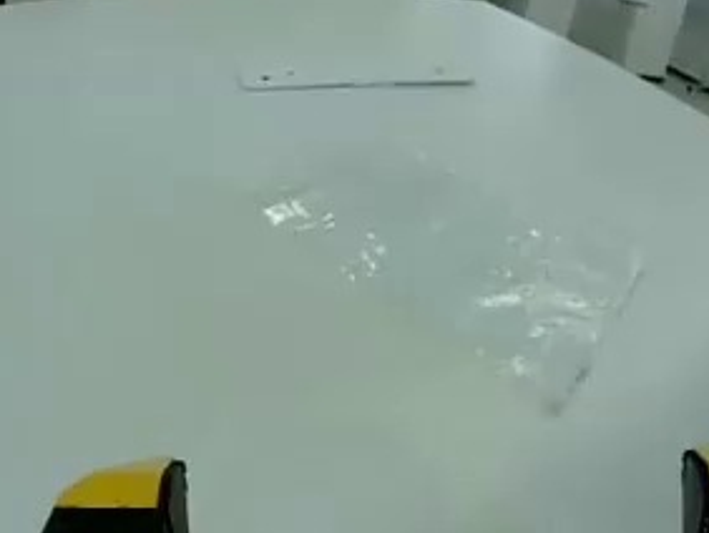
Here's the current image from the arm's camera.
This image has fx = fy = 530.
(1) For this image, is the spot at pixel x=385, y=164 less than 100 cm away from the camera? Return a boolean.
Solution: true
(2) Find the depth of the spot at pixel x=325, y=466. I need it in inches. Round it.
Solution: 9
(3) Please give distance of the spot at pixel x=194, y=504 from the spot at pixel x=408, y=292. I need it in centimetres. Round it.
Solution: 18
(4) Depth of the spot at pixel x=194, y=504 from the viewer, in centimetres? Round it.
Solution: 20
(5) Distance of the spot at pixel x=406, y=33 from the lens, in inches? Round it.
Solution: 34
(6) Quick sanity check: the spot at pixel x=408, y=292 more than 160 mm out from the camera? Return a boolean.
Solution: true
